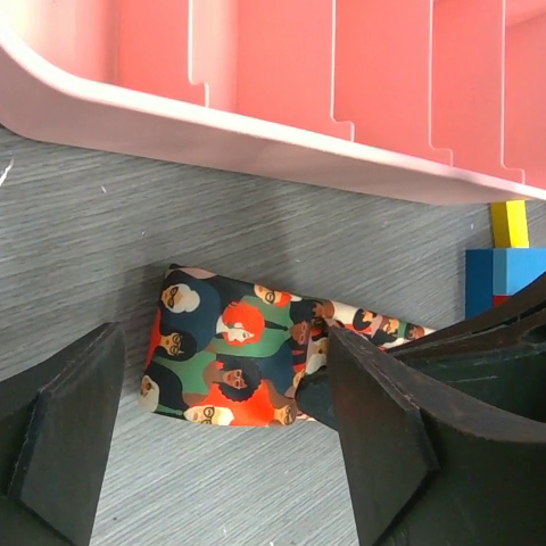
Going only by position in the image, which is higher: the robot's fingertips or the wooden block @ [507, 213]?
The wooden block @ [507, 213]

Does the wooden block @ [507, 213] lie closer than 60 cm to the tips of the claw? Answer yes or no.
Yes

